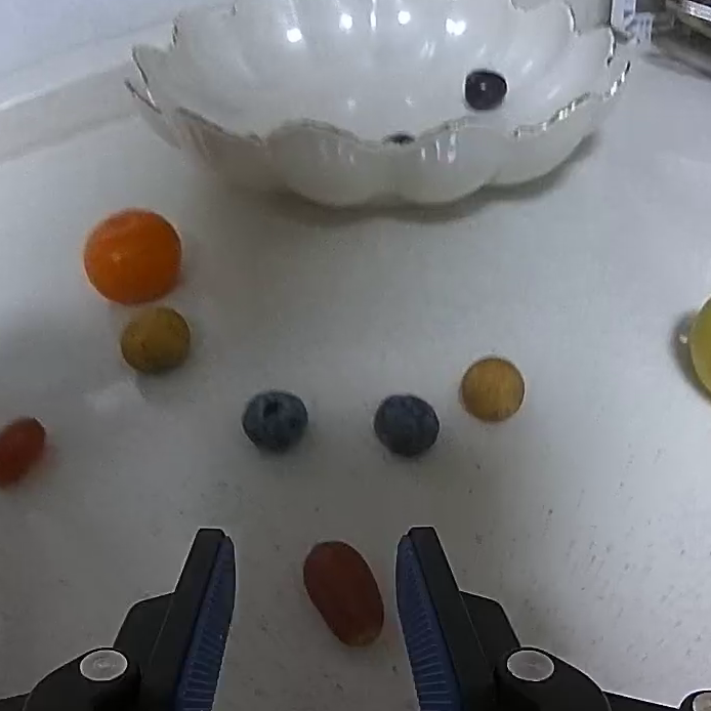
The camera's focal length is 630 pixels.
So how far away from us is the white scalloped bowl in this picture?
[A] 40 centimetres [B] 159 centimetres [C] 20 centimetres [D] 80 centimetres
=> A
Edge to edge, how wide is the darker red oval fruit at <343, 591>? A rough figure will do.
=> 2 centimetres
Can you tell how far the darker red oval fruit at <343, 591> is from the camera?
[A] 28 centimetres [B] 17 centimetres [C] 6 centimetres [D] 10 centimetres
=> B
